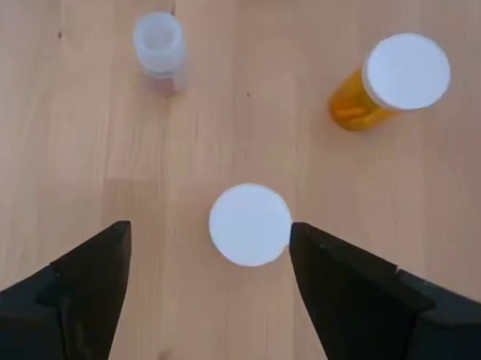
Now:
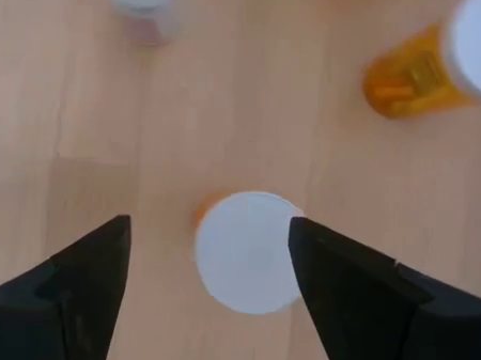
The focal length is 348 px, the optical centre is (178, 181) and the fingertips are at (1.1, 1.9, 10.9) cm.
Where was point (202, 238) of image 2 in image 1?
[213, 224]
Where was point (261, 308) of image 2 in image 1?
[268, 259]
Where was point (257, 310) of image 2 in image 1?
[266, 262]
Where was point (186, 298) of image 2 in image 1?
[212, 279]
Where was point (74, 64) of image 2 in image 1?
[115, 113]
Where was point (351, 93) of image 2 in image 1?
[320, 115]
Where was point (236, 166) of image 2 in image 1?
[240, 176]
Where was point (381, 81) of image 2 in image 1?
[339, 105]
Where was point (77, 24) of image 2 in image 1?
[117, 85]
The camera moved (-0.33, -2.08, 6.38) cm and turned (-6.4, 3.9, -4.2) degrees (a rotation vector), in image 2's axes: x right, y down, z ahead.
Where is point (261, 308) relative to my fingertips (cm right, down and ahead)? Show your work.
Match in image 1: (268, 259)
Lens distortion: small
Corrected for the turn = (268, 259) rotated by (6.4, -3.9, 4.2) degrees = (237, 223)
Disparity in y = 223 - 308 = -85 px
Pixels from centre = 223 - 181 = 42 px
Depth = (focal length * move down - pixels from centre * move ahead) / disparity = (348 * (-2.08) - 42 * 6.38) / (-85) = (-723.84 - 267.96) / (-85) = -991.8 / (-85) = 11.7 cm
Right of the camera = (x - centre x) * depth / focal length = (261 - 178) * 11.7 / 348 = 2.8 cm
Down from the camera = (y - centre y) * depth / focal length = (308 - 181) * 11.7 / 348 = 4.3 cm
Offset = (right, down, depth) - fingertips = (2.8, 4.3, 11.7) - (1.1, 1.9, 10.9) = (1.7, 2.4, 0.8) cm
Between the fingers? no
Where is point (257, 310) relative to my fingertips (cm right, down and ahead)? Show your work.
Match in image 1: (266, 262)
Lens distortion: small
Corrected for the turn = (266, 262) rotated by (6.4, -3.9, 4.2) degrees = (235, 226)
Disparity in y = 226 - 310 = -84 px
Pixels from centre = 226 - 181 = 45 px
Depth = (focal length * move down - pixels from centre * move ahead) / disparity = (348 * (-2.08) - 45 * 6.38) / (-84) = (-723.84 - 287.1) / (-84) = -1010.94 / (-84) = 12.0 cm
Right of the camera = (x - centre x) * depth / focal length = (257 - 178) * 12.0 / 348 = 2.7 cm
Down from the camera = (y - centre y) * depth / focal length = (310 - 181) * 12.0 / 348 = 4.4 cm
Offset = (right, down, depth) - fingertips = (2.7, 4.4, 12.0) - (1.1, 1.9, 10.9) = (1.6, 2.5, 1.1) cm
Between the fingers? no
